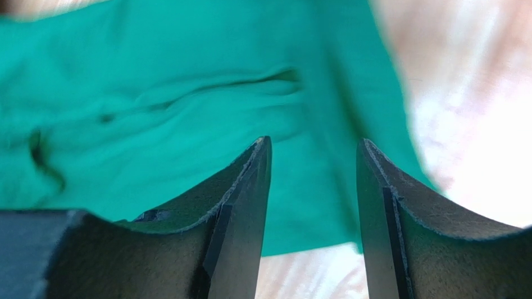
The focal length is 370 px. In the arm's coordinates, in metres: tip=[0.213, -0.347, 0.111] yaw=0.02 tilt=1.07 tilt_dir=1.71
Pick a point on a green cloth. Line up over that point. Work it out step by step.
Green cloth: at (117, 94)
Spot straight below the gripper: (346, 157)
Gap right in the picture ≈ -0.175 m
Gap up in the picture ≈ 0.047 m
Picture right, in the arm's axes = (cos(yaw), sin(yaw)) = (cos(0.02), sin(0.02)) = (1.000, 0.020)
Picture up, in the arm's axes = (-sin(yaw), cos(yaw)) = (-0.020, 1.000)
Move = gap right × picture right + gap up × picture up = -0.175 × (1.000, 0.020) + 0.047 × (-0.020, 1.000) = (-0.176, 0.043) m
Target = tip + move = (0.213, -0.347) + (-0.176, 0.043) = (0.037, -0.304) m
Distance to move = √((-0.176)² + 0.043²) = 0.181 m
Lined up already (within 0.02 m)? 0.181 ≥ 0.02, so no
